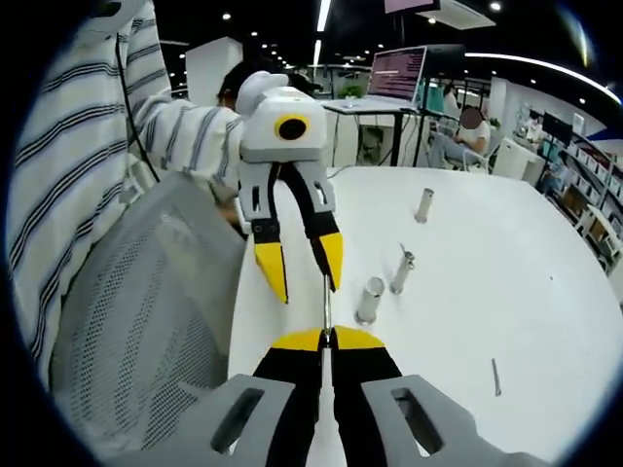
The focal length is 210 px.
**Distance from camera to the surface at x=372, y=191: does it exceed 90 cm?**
No.

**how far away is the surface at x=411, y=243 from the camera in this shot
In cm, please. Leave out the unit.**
31.4

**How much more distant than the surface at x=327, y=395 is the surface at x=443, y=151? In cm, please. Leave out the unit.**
153.4

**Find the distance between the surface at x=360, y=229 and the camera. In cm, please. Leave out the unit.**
34.4

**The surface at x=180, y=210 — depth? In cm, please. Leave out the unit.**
22.4

